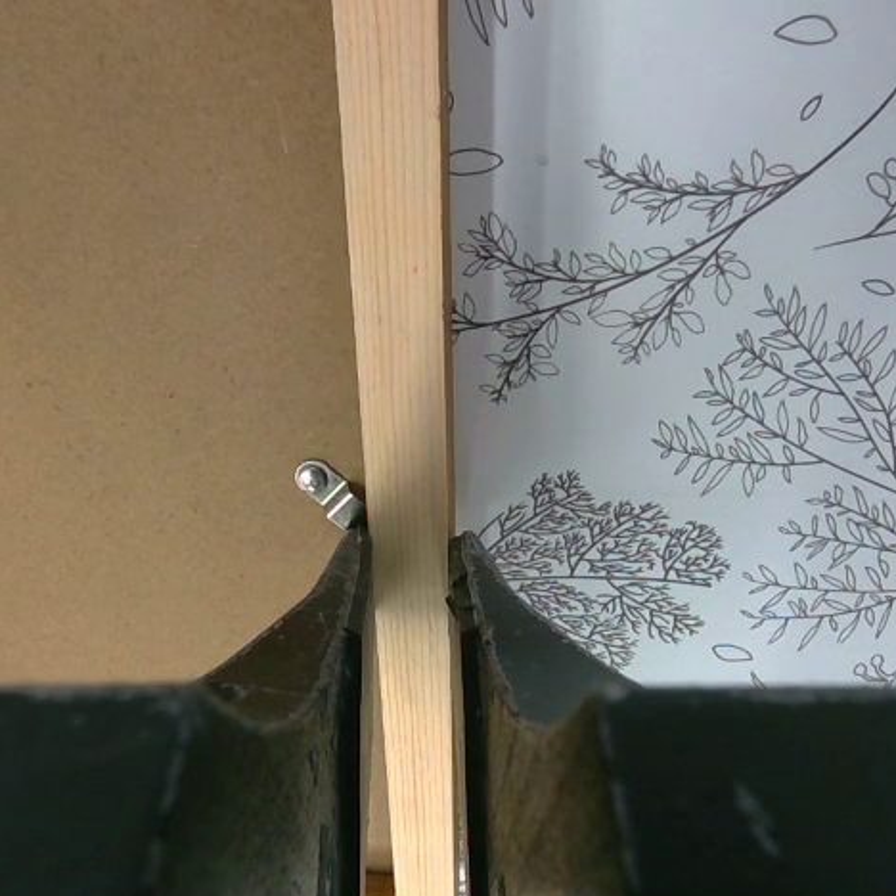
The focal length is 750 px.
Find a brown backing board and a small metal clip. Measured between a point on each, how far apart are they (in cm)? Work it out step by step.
Brown backing board: pixel (85, 343), depth ≈ 14.4 cm
Small metal clip: pixel (318, 477), depth ≈ 15.1 cm
Difference in the image plane ≈ 5.1 cm
Depth difference = 15.1 - 14.4 = 0.7 cm
Straight-line distance = √(difference in the image plane² + depth difference²) = √(5.1² + 0.7²) = 5.1 cm
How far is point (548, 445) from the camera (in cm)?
15.1
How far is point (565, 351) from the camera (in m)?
0.142
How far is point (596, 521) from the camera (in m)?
0.158
